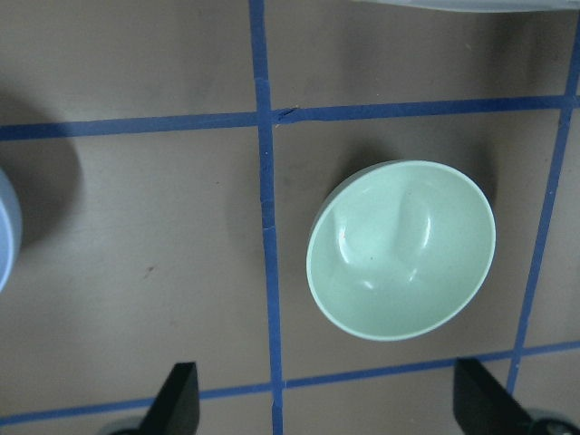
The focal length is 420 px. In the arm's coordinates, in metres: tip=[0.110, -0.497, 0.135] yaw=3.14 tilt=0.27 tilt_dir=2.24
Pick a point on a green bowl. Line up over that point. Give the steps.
Green bowl: at (401, 245)
Where the gripper would land: (268, 224)
Gap right in the image ~ 0.106 m
Gap up in the image ~ -0.025 m
Image right, in the arm's axes = (cos(yaw), sin(yaw)) = (cos(3.14), sin(3.14)) = (-1.000, 0.002)
Image up, in the arm's axes = (-sin(yaw), cos(yaw)) = (-0.002, -1.000)
Move = gap right * image right + gap up * image up = 0.106 * (-1.000, 0.002) + (-0.025) * (-0.002, -1.000) = (-0.106, 0.025) m
Goal = tip + move = (0.110, -0.497) + (-0.106, 0.025) = (0.004, -0.472) m
Length of the move = sqrt((-0.106)**2 + 0.025**2) = 0.109 m
Lined up already (within 0.02 m)? 0.109 >= 0.02, so no
